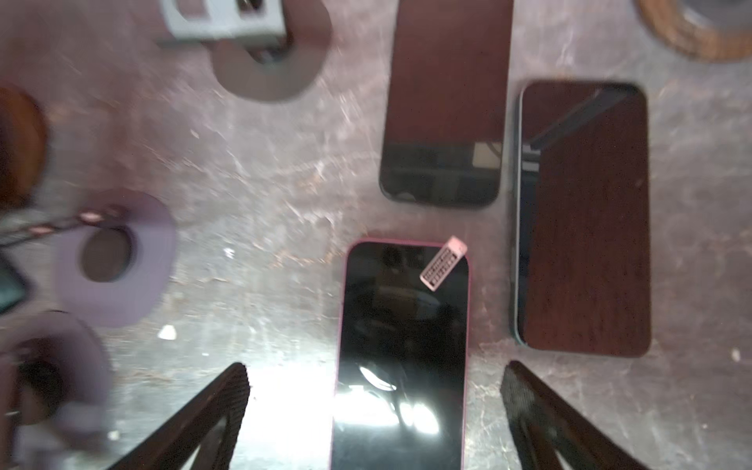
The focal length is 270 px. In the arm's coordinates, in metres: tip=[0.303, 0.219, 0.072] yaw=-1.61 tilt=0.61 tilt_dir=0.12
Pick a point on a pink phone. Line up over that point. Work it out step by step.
Pink phone: at (402, 353)
Spot straight below the gripper: (379, 339)
Offset right in the image ≈ 0.013 m
Offset up in the image ≈ -0.007 m
Image right, in the arm's axes = (cos(yaw), sin(yaw)) = (cos(-1.61), sin(-1.61)) = (-0.039, -0.999)
Image up, in the arm's axes = (-sin(yaw), cos(yaw)) = (0.999, -0.039)
Move = offset right × image right + offset up × image up = 0.013 × (-0.039, -0.999) + (-0.007) × (0.999, -0.039) = (-0.007, -0.013) m
New position = tip + move = (0.303, 0.219) + (-0.007, -0.013) = (0.296, 0.206) m
Distance to move = √((-0.007)² + (-0.013)²) = 0.015 m
Already lined up (within 0.02 m)? 0.015 < 0.02, so yes
